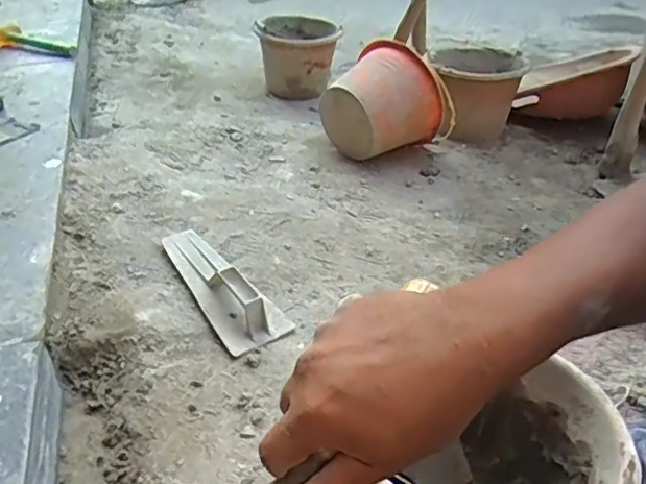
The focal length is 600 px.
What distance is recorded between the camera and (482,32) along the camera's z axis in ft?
8.445

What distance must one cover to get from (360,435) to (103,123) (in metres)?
1.650

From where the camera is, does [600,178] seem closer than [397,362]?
No

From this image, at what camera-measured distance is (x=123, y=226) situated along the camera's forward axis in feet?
3.805

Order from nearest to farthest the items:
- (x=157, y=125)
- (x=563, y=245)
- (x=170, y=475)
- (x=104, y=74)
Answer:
(x=563, y=245), (x=170, y=475), (x=157, y=125), (x=104, y=74)

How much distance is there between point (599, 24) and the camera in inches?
97.49

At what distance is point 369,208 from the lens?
1310mm

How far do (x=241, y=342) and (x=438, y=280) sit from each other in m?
0.405

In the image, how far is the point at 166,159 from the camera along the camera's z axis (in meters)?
1.443

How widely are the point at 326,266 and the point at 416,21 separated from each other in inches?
64.55

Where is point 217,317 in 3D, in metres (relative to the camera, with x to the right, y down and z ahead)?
(-0.169, 0.122, 0.964)

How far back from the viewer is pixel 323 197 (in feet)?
4.302

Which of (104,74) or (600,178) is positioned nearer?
(600,178)

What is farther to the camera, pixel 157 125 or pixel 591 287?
pixel 157 125

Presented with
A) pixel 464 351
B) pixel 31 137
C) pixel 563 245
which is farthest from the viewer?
pixel 31 137

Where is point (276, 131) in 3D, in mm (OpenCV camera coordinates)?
(-130, -304, 1660)

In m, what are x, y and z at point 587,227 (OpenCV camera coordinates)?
(0.144, -0.008, 0.329)

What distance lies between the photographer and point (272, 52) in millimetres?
1873

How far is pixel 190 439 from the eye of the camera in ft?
2.601

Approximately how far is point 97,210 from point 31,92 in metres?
0.656

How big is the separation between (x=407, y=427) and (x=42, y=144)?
1.330 m

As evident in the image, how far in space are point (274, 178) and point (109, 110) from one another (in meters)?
0.731

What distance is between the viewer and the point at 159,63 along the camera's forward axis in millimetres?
2214
